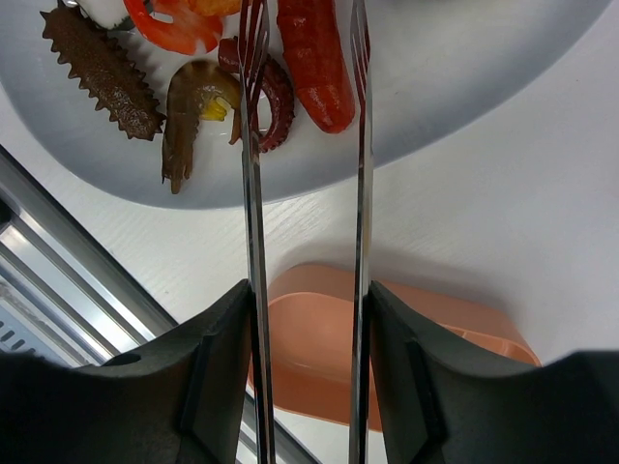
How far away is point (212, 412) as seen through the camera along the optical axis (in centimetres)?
8.6

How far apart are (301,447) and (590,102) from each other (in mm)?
349

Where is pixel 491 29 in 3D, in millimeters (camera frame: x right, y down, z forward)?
(89, -104, 188)

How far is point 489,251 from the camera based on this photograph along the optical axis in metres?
0.25

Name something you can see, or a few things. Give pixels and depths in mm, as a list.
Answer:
- red sausage (314, 58): 183 mm
- dark red curl (276, 97): 203 mm

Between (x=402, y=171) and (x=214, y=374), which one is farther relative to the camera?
(x=402, y=171)

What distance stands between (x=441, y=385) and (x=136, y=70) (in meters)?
0.22

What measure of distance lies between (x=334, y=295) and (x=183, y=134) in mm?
128

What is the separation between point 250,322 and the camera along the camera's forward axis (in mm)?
133

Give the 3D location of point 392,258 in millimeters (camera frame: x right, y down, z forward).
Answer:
(53, 15, 257)

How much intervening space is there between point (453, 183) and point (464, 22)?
87mm

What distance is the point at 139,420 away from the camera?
2.17 inches

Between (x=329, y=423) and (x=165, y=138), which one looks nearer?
(x=165, y=138)

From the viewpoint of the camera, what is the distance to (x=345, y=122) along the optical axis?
0.20 meters

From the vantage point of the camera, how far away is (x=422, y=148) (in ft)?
0.63

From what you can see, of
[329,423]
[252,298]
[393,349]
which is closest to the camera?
[393,349]

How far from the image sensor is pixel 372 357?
129 millimetres

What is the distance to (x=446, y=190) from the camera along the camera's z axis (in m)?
0.23
